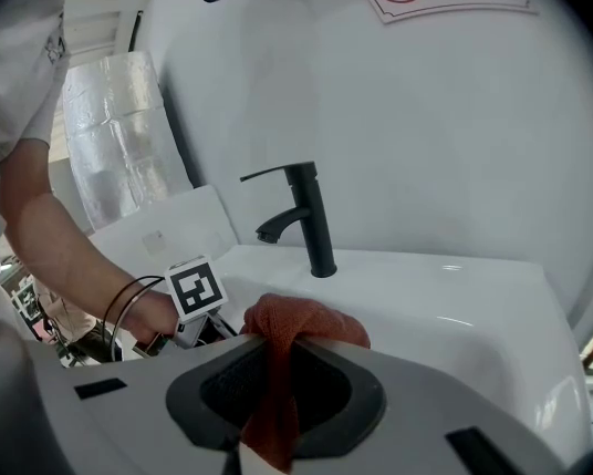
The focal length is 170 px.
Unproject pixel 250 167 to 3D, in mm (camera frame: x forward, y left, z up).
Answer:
(406, 115, 181)

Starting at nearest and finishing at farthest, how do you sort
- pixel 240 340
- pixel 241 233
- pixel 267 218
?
pixel 240 340
pixel 267 218
pixel 241 233

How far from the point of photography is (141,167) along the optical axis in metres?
0.383

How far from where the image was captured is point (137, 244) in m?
0.341

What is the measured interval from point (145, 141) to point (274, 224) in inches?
22.92

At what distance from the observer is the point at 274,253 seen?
1.345 ft

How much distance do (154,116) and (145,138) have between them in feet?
0.306

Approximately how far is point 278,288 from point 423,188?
0.292 m

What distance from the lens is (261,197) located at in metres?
0.427

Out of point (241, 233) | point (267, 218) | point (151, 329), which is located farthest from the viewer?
point (241, 233)

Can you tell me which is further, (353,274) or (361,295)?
(353,274)

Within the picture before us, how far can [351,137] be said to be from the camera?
252 mm

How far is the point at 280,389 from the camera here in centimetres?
8.5

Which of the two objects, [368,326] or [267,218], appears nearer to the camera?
[368,326]

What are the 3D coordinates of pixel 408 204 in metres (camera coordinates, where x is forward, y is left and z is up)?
(0.240, -0.176, 0.054)

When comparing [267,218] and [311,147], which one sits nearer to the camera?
[311,147]

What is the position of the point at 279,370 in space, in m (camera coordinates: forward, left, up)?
(0.088, 0.009, -0.085)

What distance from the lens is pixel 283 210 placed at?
1.318ft

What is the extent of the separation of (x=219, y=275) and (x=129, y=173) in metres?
0.438

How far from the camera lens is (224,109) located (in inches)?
14.42

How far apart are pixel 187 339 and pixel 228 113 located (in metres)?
0.500

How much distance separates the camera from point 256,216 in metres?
0.470

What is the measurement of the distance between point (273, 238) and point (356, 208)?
0.177m
